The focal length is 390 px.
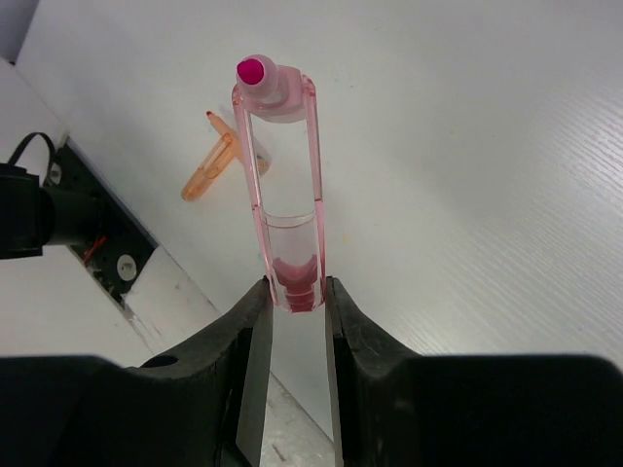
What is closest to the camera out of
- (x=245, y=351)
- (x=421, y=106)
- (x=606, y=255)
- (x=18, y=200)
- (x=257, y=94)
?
(x=245, y=351)

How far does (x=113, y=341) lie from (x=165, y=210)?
0.587ft

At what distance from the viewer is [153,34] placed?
1.315 ft

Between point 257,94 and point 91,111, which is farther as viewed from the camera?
point 91,111

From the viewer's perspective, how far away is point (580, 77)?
0.241 meters

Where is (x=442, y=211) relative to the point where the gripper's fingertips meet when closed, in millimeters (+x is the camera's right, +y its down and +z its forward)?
(100, -37, 132)

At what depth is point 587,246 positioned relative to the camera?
0.797ft

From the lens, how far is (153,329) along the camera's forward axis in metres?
0.419

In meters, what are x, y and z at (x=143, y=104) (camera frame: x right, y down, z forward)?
(-0.183, -0.142, 0.411)

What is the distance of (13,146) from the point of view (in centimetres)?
51.8

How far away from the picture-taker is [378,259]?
30.4 centimetres

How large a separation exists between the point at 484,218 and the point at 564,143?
0.222ft

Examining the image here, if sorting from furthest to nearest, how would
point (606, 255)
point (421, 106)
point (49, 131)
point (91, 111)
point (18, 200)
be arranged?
point (49, 131) → point (91, 111) → point (18, 200) → point (421, 106) → point (606, 255)

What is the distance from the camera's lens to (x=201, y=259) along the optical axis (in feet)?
1.263

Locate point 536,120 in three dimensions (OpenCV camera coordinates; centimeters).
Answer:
(14.8, -7.7, 25.2)

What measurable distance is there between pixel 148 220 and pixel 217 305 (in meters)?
0.126

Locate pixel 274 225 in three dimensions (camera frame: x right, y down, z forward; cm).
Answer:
(-1.3, -0.4, 13.0)

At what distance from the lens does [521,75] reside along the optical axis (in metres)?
0.255

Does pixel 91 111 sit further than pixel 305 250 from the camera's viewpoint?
Yes

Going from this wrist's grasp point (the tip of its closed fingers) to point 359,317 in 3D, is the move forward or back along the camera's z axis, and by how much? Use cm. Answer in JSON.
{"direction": "back", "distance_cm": 4.8}

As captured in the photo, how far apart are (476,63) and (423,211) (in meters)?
0.109

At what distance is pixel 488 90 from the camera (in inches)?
10.41

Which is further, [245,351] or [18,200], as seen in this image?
[18,200]

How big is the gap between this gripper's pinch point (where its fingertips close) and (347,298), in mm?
34

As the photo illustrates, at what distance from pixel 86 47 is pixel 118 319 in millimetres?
323

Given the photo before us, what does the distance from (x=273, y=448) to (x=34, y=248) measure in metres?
0.291

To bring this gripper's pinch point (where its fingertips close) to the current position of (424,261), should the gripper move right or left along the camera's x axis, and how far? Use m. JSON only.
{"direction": "right", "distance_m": 0.089}
